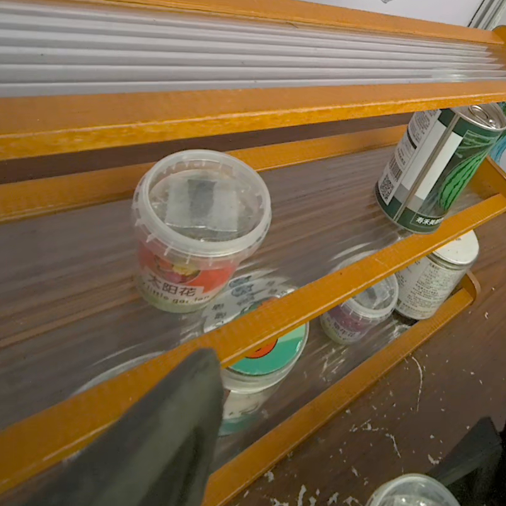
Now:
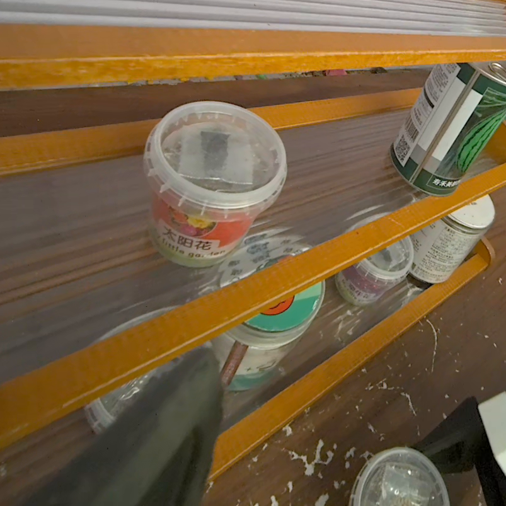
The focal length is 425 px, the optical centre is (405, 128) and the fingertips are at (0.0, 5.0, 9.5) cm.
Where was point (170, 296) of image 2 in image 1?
[153, 343]
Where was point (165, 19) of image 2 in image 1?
[157, 82]
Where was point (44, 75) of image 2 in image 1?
[42, 145]
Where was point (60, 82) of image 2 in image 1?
[56, 150]
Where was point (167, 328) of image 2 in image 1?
[149, 375]
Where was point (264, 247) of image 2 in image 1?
[249, 290]
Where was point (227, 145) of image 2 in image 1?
[213, 192]
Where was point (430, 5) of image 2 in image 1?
[412, 52]
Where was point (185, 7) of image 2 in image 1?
[176, 68]
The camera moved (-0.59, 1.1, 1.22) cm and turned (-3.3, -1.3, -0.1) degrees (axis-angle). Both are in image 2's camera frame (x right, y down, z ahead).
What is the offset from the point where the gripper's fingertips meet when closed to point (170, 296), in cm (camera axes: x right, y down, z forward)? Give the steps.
In image 1: (153, 343)
Lens distortion: small, but non-square pixels can throw off triangulation
Estimated depth ~ 22.3 cm
Right of the camera ~ -12.3 cm
Down from the camera ~ 8.2 cm
From the fingertips = (right, down, depth) - fingertips = (-12.3, 8.2, 22.3) - (0.0, 5.0, 9.5) = (-12.3, 3.2, 12.8) cm
Between the fingers? no
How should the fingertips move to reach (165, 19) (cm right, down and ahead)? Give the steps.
In image 1: (157, 82)
Lens distortion: small, but non-square pixels can throw off triangulation
Estimated depth ~ 16.2 cm
Right of the camera ~ -9.2 cm
Down from the camera ~ -3.9 cm
From the fingertips = (right, down, depth) - fingertips = (-9.2, -3.9, 16.2) - (0.0, 5.0, 9.5) = (-9.2, -8.9, 6.7) cm
Between the fingers? no
